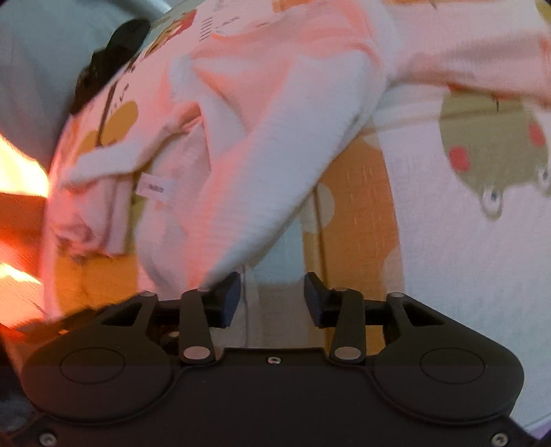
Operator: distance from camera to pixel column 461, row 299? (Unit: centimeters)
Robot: Estimated at 13.4 centimeters.
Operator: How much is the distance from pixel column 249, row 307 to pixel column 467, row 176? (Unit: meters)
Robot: Best guess: 0.198 meters.
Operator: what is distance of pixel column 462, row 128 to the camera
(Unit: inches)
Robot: It's 6.0 inches away.
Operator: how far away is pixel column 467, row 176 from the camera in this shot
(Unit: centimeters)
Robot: Looks like 14.7 centimeters.
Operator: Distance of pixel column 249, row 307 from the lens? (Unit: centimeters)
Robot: It's roughly 20.0 centimeters from the lens.
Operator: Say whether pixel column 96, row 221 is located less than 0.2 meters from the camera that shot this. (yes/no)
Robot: No
